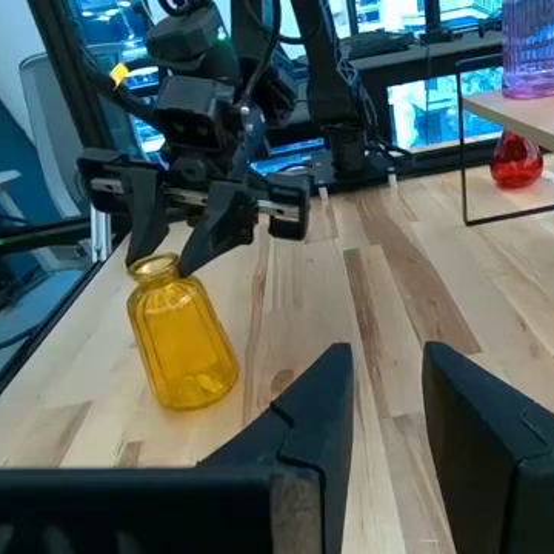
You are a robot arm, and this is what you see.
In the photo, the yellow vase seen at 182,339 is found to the left of the gripper.
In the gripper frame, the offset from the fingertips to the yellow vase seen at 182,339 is 12.2 cm to the left, 10.7 cm down and 21.7 cm forward.
